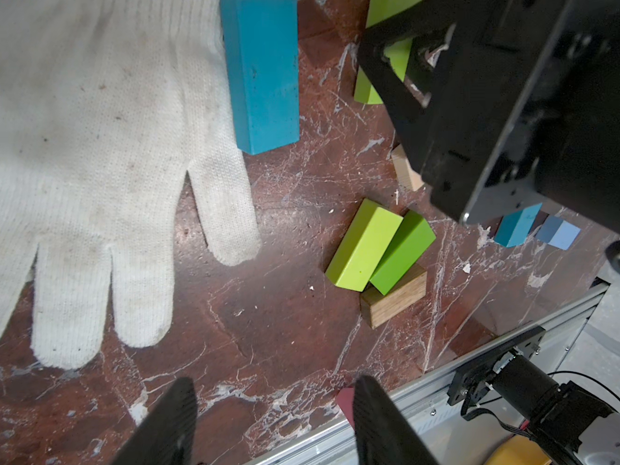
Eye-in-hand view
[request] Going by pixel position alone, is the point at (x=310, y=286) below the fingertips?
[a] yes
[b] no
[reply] b
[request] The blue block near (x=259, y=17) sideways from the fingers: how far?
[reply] Left 0.6 cm.
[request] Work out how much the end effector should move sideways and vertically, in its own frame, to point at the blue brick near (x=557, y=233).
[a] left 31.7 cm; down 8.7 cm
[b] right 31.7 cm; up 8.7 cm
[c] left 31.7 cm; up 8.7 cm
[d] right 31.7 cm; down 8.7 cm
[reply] d
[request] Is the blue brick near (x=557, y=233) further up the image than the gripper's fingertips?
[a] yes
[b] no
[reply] a
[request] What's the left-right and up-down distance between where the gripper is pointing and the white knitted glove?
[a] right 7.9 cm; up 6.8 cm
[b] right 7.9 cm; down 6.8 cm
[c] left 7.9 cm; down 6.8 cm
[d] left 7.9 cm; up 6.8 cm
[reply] d
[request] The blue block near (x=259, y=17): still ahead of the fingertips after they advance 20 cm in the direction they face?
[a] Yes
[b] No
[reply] b
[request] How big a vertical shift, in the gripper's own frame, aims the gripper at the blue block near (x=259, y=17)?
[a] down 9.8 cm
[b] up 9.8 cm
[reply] b
